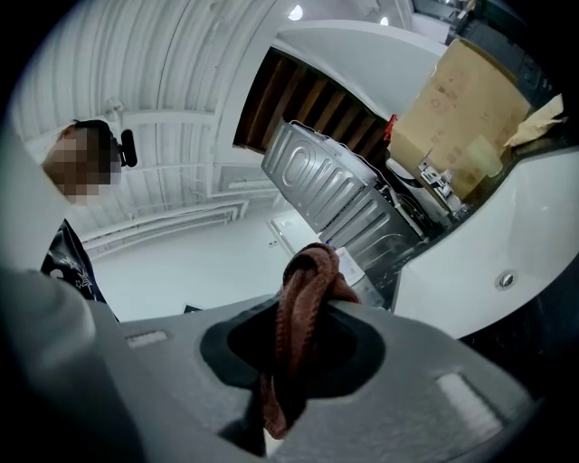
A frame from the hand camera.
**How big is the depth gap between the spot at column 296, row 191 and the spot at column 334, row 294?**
0.920 meters

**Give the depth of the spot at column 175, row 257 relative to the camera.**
1.671 meters

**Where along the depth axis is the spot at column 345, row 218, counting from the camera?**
0.801 meters

